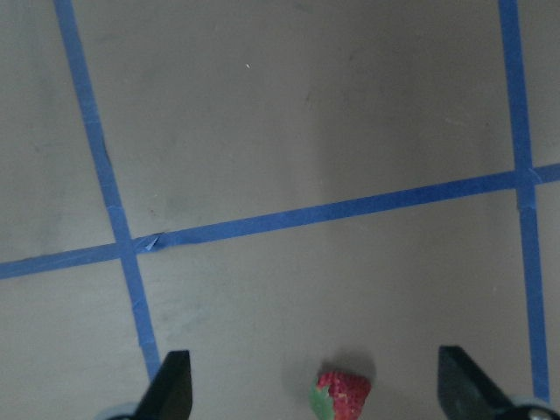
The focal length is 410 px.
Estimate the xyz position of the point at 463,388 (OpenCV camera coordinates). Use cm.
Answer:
(5.6, 5.5, 12.5)

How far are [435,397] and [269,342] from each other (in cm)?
10.9

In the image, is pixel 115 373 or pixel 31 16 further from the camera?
pixel 115 373

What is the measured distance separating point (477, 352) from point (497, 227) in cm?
7.8

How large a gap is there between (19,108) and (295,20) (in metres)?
0.164

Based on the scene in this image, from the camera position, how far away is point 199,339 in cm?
25.2

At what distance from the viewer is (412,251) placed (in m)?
0.238

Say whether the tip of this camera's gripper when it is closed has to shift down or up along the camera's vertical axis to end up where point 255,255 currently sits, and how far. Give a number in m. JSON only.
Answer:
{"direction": "up", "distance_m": 0.031}

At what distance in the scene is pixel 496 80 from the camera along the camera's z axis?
220 mm

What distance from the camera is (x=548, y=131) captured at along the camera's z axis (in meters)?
0.223

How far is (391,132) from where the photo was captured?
8.92 inches

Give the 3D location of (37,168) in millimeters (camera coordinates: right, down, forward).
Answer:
(-143, -25, 237)

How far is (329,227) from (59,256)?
16.4 cm

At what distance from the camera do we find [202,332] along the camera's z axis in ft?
0.823

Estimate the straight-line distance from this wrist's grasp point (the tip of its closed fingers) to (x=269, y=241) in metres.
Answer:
0.091

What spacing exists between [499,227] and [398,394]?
0.390ft

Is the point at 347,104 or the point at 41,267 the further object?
the point at 41,267

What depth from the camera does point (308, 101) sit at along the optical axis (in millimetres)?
225

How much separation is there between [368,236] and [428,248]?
0.035 meters

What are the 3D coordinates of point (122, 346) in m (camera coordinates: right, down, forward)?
(-0.099, 0.084, 0.254)

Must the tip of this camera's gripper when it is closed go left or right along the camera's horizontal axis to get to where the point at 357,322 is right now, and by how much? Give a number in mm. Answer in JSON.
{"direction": "right", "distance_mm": 34}

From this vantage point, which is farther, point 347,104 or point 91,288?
point 91,288

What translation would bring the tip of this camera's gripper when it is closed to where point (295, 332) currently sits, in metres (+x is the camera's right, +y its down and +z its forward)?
(-0.004, 0.017, 0.089)

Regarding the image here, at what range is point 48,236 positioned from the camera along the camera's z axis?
24.4cm

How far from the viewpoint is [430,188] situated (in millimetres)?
231
